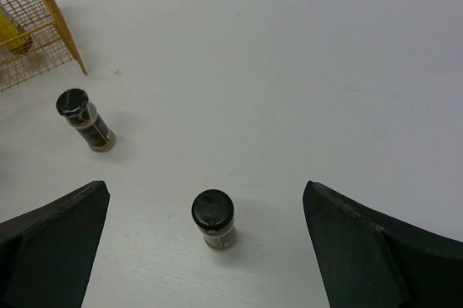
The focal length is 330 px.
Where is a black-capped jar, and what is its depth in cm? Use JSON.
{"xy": [212, 207], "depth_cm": 31.2}
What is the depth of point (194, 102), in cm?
50.7
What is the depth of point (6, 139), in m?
0.515
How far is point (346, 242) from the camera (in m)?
0.102
